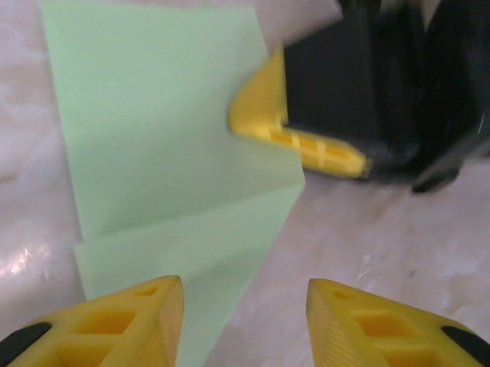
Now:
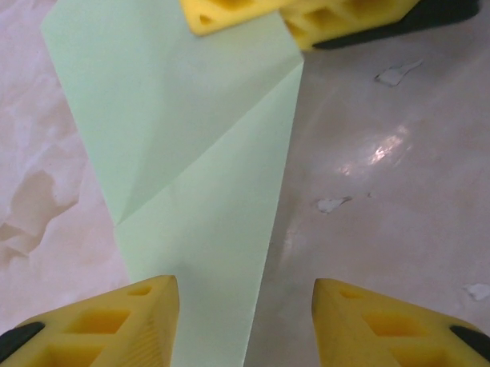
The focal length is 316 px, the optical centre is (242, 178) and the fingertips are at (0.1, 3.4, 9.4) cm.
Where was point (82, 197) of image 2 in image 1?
[23, 177]
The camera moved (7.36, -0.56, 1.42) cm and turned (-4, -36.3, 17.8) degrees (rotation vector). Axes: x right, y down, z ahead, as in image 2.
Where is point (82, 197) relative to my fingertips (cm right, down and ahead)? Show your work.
In image 1: (23, 177)
Lens distortion: small
With the camera's turn undone = (23, 177) rotated by (4, 36.3, -17.8) degrees = (253, 184)
Parallax in x = 253 - 82 = 171 px
Pixels from centre = 253 - 242 = 11 px
Depth = (focal length × move right - pixels from centre × move ahead) / parallax = (316 × 7.36 - 11 × 1.42) / 171 = (2325.76 - 15.62) / 171 = 2310.14 / 171 = 13.5 cm
Right of the camera = (x - centre x) × depth / focal length = (82 - 242) × 13.5 / 316 = -6.8 cm
Down from the camera = (y - centre y) × depth / focal length = (197 - 178) × 13.5 / 316 = 0.8 cm
Offset = (right, down, depth) - fingertips = (-6.8, 0.8, 13.5) - (0.1, 3.4, 9.4) = (-6.9, -2.6, 4.1) cm
Between the fingers? no
